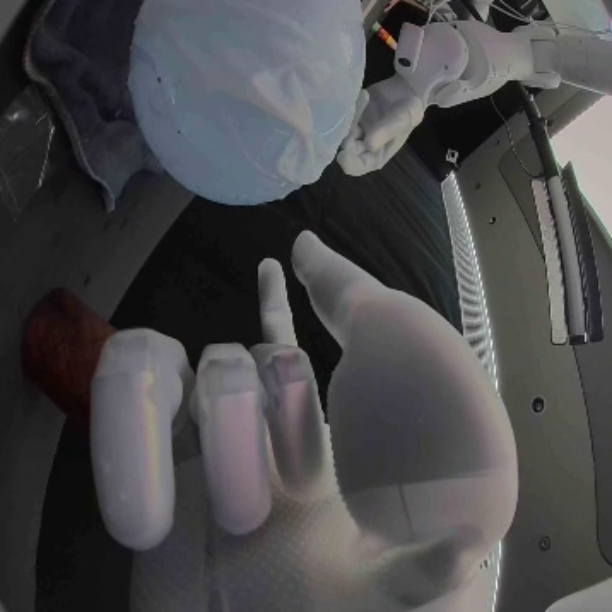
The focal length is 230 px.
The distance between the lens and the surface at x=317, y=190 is 1010 mm.
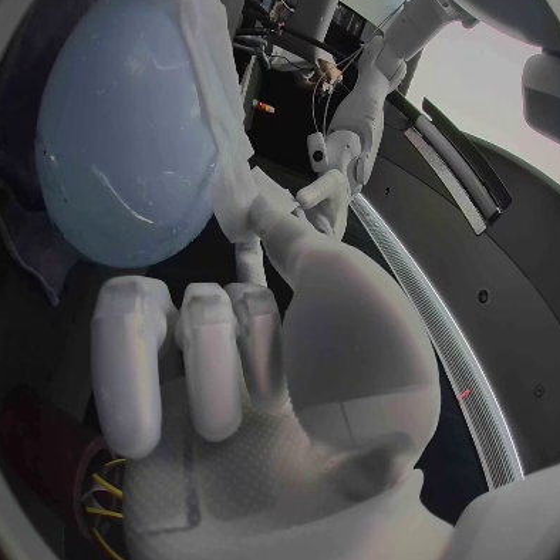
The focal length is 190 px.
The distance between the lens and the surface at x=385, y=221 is 1716 mm.
